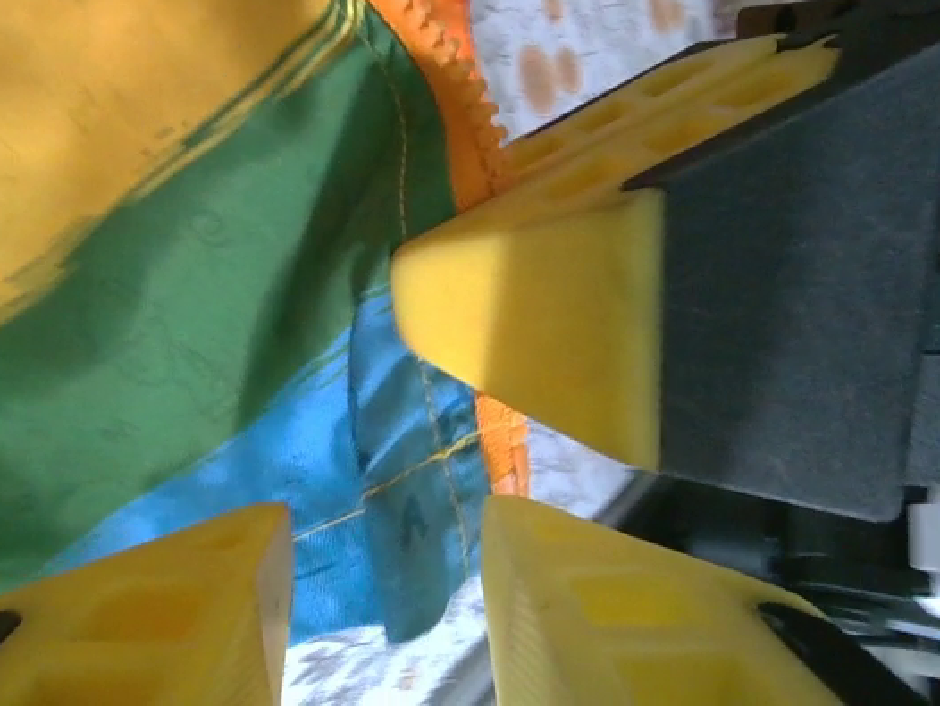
Work out how far left or right the orange zipper teeth located at (454, 81) is from the claw.
Right by 1 cm.
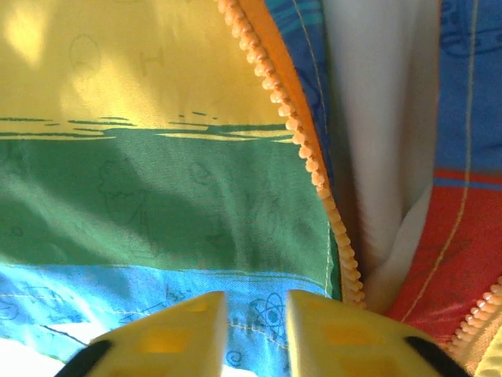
Work out how far left or right the zipper teeth located at (490, 302) is from the claw.
Right by 6 cm.
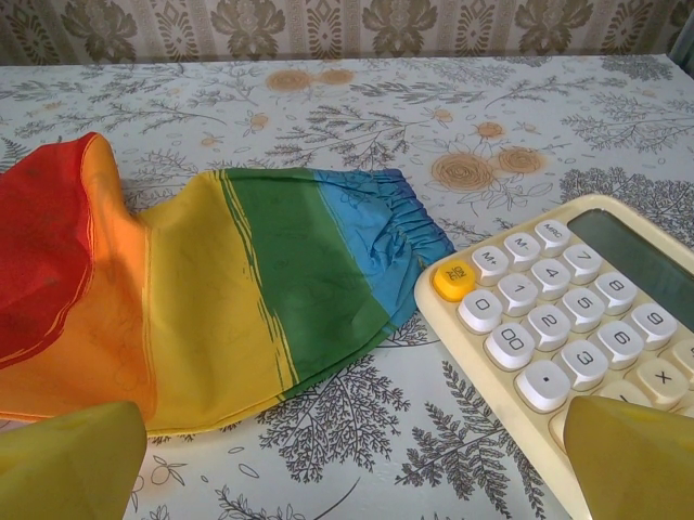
Work out how far left or right the cream calculator located at (569, 306) is from the claw.
Right by 9 cm.
